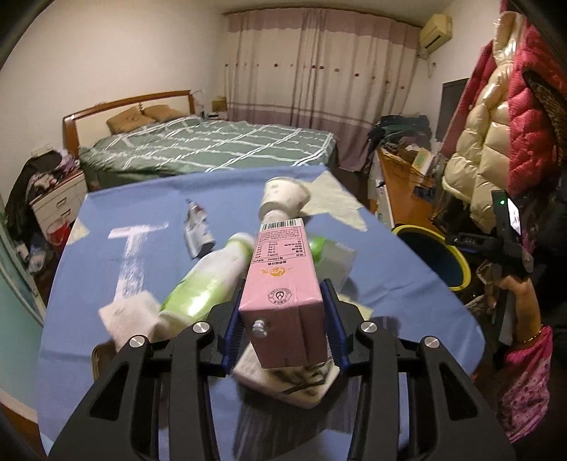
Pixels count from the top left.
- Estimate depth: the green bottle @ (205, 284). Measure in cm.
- 18.3 cm
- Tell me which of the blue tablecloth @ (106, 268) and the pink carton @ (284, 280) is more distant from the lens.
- the blue tablecloth
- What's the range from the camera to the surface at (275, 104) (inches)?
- 111.5 in
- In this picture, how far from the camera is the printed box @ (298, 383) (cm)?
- 14.0 cm
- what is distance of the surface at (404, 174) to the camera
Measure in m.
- 1.351 m
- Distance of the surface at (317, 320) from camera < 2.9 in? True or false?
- false
